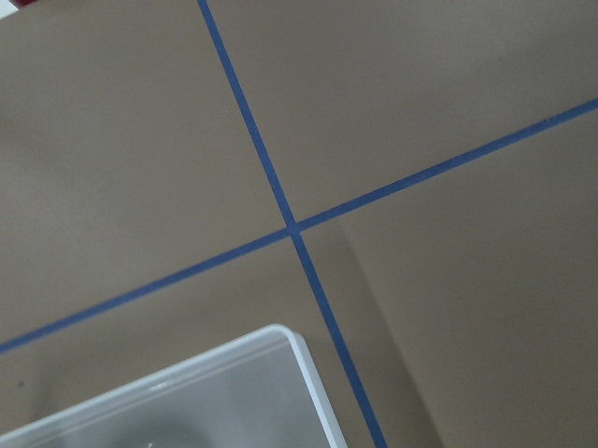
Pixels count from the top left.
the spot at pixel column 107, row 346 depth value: 0.44 meters.
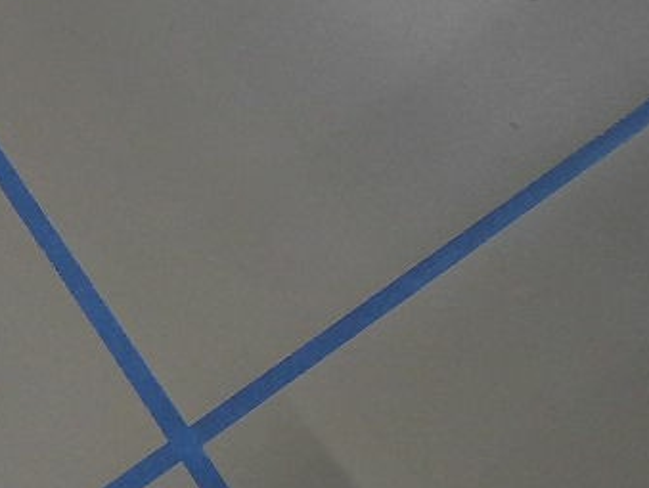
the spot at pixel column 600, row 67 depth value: 0.43 meters.
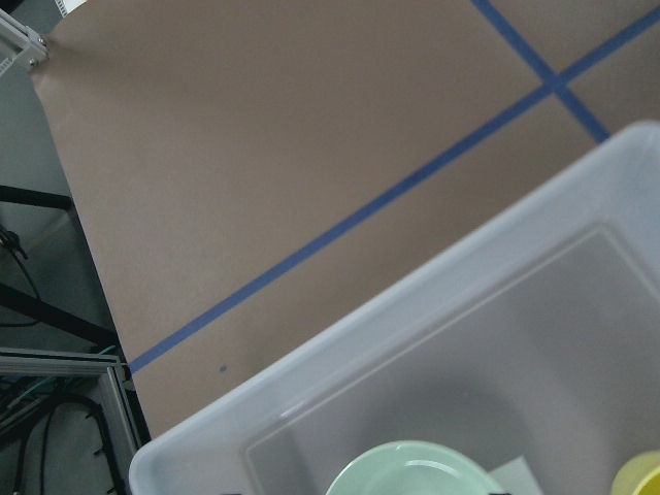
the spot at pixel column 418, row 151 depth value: 0.37 meters.
